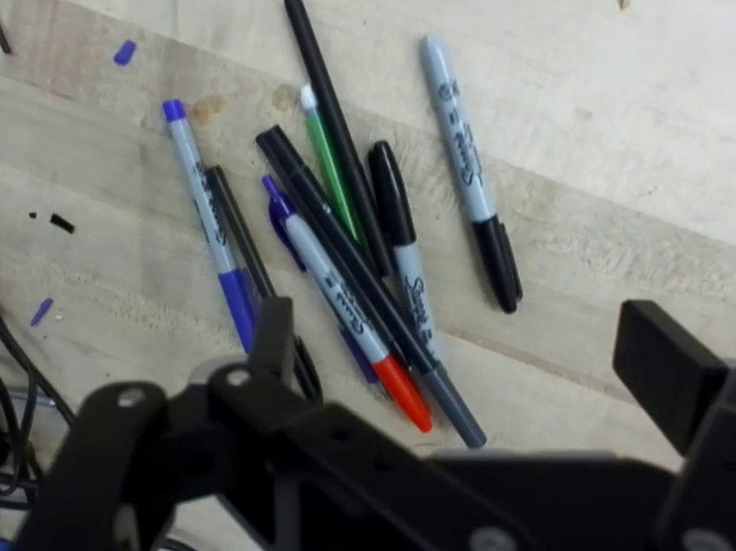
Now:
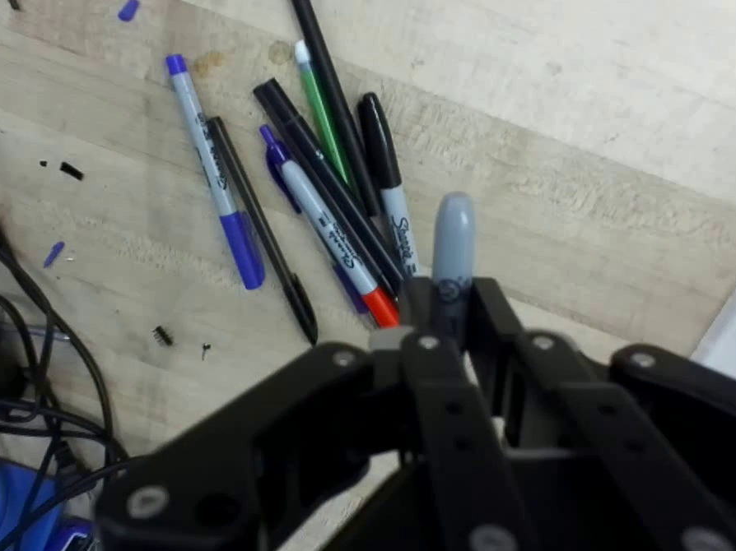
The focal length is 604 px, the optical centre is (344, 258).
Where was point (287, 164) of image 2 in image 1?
[291, 219]
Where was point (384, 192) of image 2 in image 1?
[397, 250]
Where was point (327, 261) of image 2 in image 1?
[334, 325]
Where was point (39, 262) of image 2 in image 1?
[26, 320]
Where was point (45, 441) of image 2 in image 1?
[25, 514]
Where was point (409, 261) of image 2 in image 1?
[424, 327]
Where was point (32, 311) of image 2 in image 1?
[16, 373]
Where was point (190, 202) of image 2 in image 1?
[187, 258]
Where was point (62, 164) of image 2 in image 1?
[52, 216]
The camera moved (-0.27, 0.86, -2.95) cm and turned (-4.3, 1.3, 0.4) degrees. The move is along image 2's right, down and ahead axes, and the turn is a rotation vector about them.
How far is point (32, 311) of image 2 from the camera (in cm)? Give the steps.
Match in image 1: (16, 373)
Lens distortion: small
Corrected for the turn = (16, 373) rotated by (4.3, -1.3, -0.4) degrees = (3, 330)
Shift in x = 3 - 32 = -29 px
Pixels from centre = 3 - 344 = -341 px
Depth = (focal length * move right - pixels from centre * move ahead) / shift = (604 * (-0.27) - (-341) * (-2.95)) / (-29) = (-163.08 - 1005.95) / (-29) = -1169.03 / (-29) = 40.3 cm
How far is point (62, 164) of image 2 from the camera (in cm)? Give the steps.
Match in image 1: (52, 216)
Lens distortion: small
Corrected for the turn = (52, 216) rotated by (4.3, -1.3, -0.4) degrees = (32, 172)
Shift in x = 32 - 62 = -30 px
Pixels from centre = 32 - 344 = -312 px
Depth = (focal length * move right - pixels from centre * move ahead) / shift = (604 * (-0.27) - (-312) * (-2.95)) / (-30) = (-163.08 - 920.4) / (-30) = -1083.48 / (-30) = 36.1 cm
